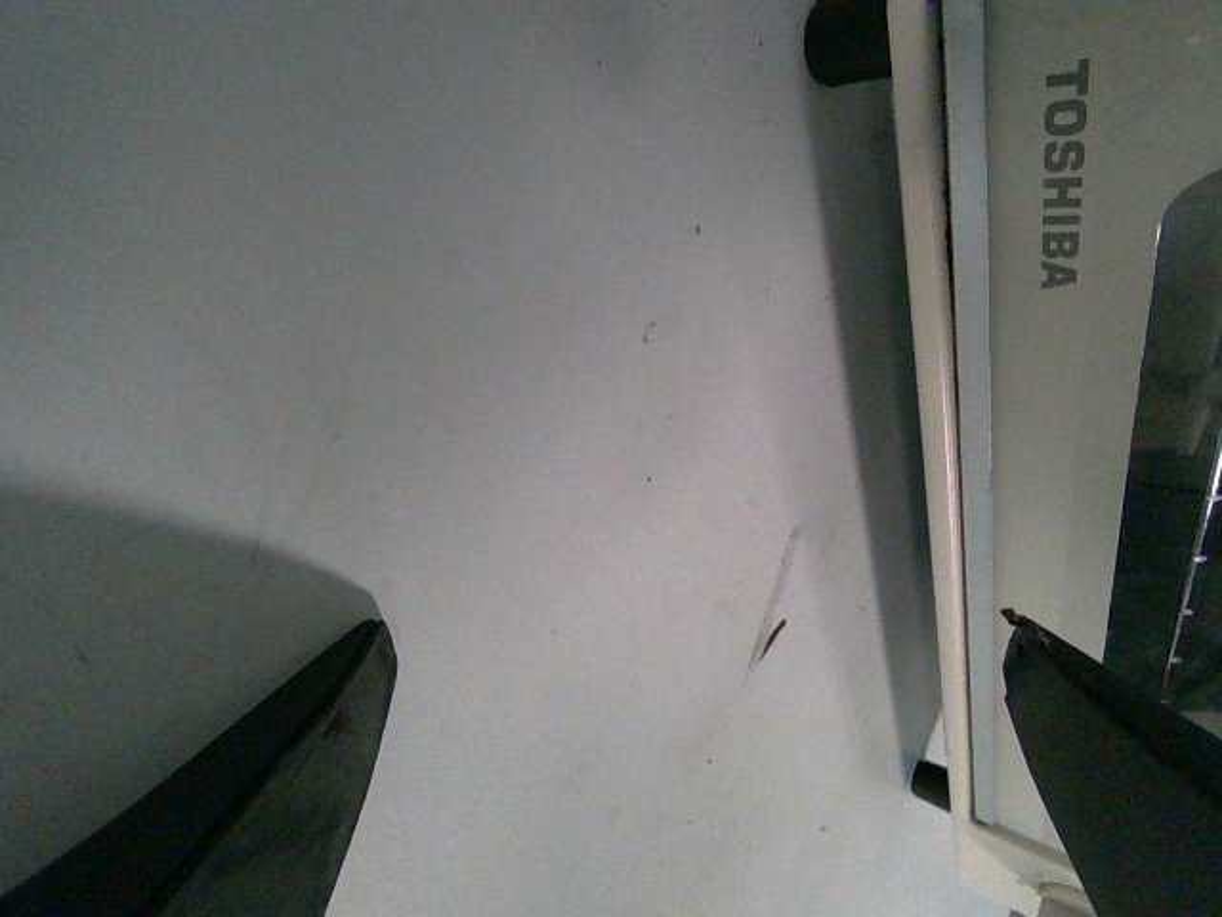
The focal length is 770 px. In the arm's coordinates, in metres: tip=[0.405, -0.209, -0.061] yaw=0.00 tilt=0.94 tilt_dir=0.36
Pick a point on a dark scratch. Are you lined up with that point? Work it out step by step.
Dark scratch: pixel (774, 633)
Going straight down, the gripper lands at: (535, 581)
Offset right in the image ≈ 0.085 m
Offset up in the image ≈ -0.039 m
Image right, in the arm's axes = (cos(yaw), sin(yaw)) = (cos(0.00), sin(0.00)) = (1.000, 0.000)
Image up, in the arm's axes = (-sin(yaw), cos(yaw)) = (0.000, 1.000)
Move = offset right · image right + offset up · image up = 0.085 · (1.000, 0.000) + (-0.039) · (0.000, 1.000) = (0.085, -0.039) m
Target = tip + move = (0.405, -0.209) + (0.085, -0.039) = (0.490, -0.248) m
Distance to move = √(0.085² + (-0.039)²) = 0.094 m
Lined up (within 0.02 m)? 0.094 ≥ 0.02, so no
